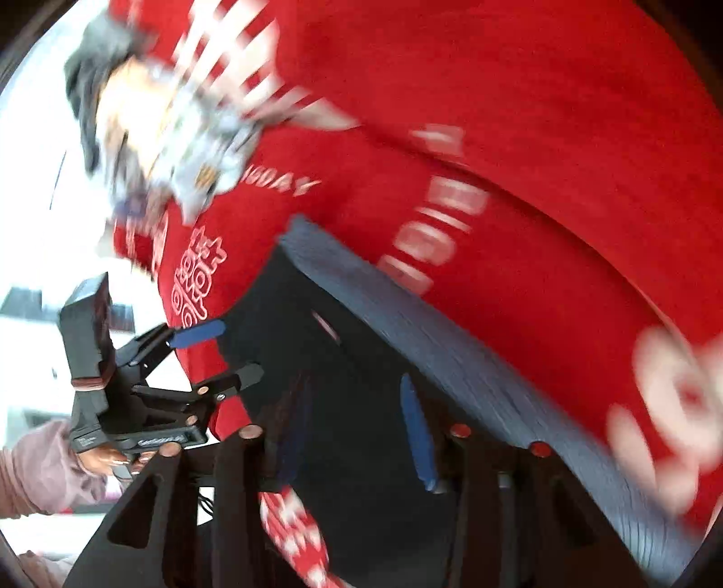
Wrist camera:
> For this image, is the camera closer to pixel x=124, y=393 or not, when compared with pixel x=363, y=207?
yes
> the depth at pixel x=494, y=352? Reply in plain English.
About 160 mm from the camera.
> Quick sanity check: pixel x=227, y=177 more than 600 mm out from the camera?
no
